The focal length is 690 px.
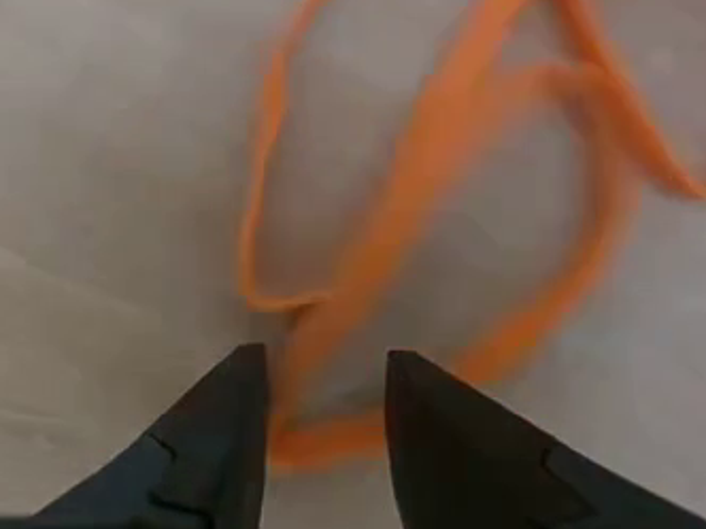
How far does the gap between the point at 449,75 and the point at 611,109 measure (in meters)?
0.026

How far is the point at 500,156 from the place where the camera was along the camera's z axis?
110mm

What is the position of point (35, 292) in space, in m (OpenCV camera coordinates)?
(-0.049, 0.004, 0.101)

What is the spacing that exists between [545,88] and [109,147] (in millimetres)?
67

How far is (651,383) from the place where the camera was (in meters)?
0.120

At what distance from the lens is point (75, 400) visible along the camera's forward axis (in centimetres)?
10.5

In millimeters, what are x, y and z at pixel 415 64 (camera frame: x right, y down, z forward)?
(9, -30, 106)

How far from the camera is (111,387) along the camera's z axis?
0.105 meters

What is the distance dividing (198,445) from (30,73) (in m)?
0.063

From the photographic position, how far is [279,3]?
102mm

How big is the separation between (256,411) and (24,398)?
44mm

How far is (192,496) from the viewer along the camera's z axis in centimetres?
6.0

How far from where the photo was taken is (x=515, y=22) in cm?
10.7

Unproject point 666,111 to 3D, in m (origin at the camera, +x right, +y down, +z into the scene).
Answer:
(0.048, -0.024, 0.113)

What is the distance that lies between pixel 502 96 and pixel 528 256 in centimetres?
2.5

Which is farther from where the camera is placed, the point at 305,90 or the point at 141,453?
the point at 305,90

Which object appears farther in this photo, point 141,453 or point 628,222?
point 628,222

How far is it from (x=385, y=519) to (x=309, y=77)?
0.238ft

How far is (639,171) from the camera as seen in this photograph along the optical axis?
113 millimetres

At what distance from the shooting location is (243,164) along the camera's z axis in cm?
10.4
